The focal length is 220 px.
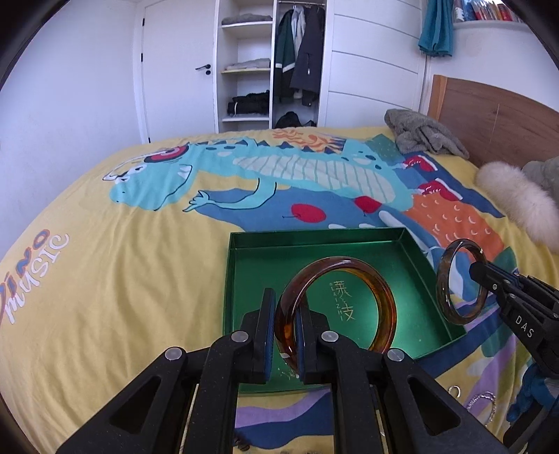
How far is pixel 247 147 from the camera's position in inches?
27.90

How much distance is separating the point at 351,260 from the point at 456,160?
0.762m

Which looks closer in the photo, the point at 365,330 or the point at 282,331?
the point at 282,331

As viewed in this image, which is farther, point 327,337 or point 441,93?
point 441,93

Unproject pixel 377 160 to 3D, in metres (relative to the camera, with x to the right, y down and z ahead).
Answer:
(0.333, -0.278, 0.686)

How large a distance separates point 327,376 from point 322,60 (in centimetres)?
154.0

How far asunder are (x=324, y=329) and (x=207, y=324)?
0.199 meters

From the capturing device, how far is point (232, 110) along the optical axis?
4.599 ft

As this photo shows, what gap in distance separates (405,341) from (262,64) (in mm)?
1655

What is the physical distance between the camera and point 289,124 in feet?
4.918

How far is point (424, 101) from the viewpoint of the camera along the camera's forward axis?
3.436 feet

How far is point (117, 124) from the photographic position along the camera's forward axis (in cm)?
141.1

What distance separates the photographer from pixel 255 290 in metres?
0.279

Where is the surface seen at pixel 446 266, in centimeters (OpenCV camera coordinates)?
(12.8, 2.3, 13.5)

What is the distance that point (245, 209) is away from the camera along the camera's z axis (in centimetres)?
41.2

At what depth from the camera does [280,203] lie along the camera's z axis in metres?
0.429

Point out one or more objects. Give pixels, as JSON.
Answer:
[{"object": "amber bangle", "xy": [334, 307]}]

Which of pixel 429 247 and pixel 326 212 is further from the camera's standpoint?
pixel 326 212
